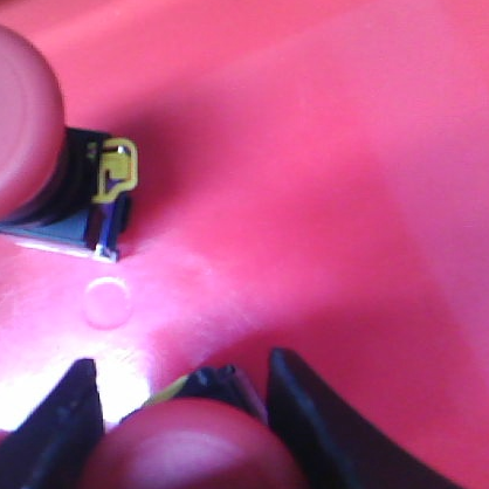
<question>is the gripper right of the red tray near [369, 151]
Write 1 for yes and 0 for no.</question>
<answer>0</answer>
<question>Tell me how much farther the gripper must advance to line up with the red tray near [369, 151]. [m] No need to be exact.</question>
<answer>0.07 m.</answer>
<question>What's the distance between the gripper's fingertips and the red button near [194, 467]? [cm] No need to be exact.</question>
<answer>3 cm.</answer>
